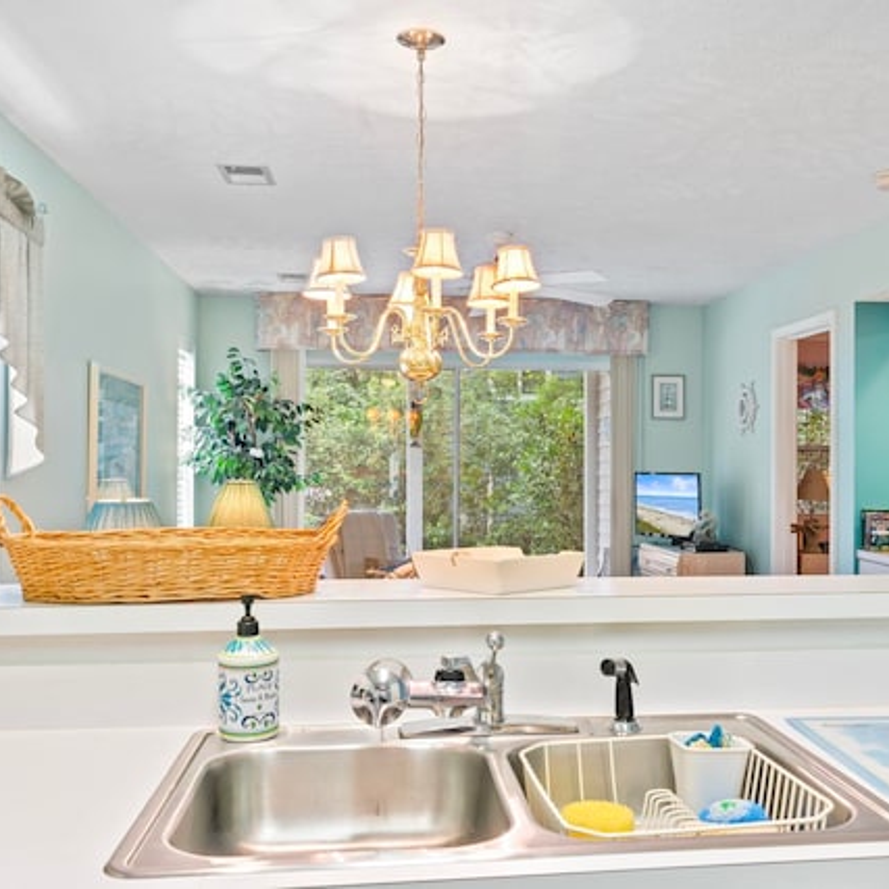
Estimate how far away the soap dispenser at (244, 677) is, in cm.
156.8
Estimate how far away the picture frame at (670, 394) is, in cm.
797.7
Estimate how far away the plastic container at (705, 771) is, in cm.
156.9
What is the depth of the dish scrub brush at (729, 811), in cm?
141.5
